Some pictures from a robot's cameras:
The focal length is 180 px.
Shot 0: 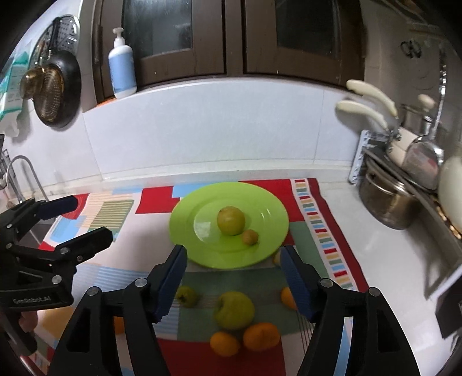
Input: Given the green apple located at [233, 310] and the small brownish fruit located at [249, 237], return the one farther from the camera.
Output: the small brownish fruit
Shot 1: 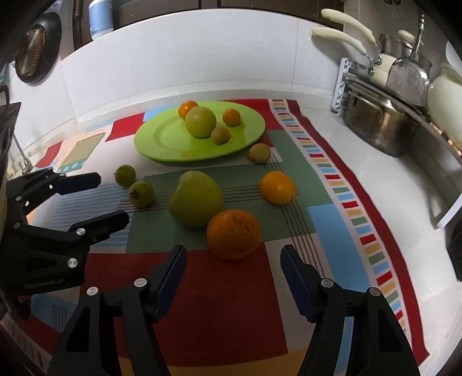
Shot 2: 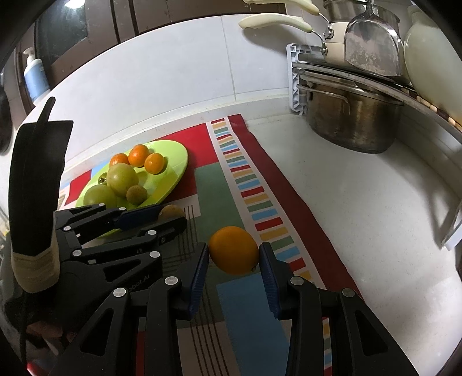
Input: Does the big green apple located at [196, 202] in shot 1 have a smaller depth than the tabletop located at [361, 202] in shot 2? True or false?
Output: true
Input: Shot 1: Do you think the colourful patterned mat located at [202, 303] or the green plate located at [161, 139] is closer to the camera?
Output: the colourful patterned mat
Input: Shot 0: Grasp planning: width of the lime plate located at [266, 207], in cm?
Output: about 21.6 centimetres
